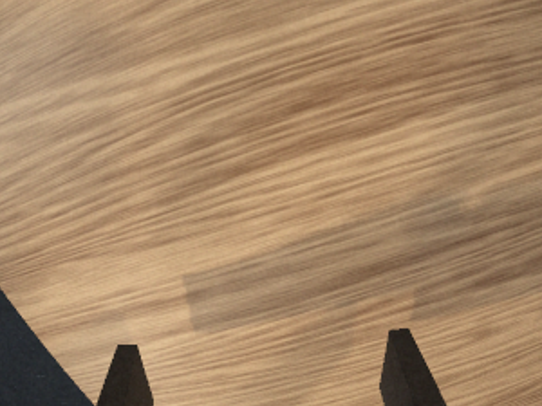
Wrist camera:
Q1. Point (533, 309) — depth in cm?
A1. 12.9

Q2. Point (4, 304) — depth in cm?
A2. 125.4

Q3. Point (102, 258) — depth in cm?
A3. 11.4

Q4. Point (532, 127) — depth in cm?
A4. 10.1

